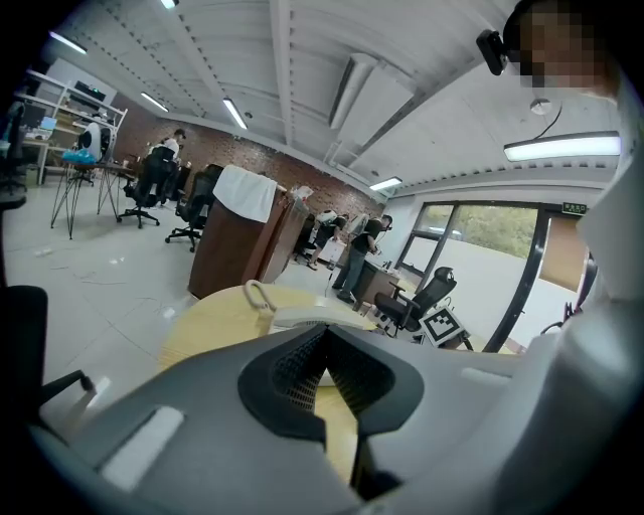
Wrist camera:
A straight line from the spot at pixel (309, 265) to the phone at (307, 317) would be 10.3 ft long.
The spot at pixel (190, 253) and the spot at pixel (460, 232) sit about 14.0 ft from each other.
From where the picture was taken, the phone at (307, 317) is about 1.0 ft away.
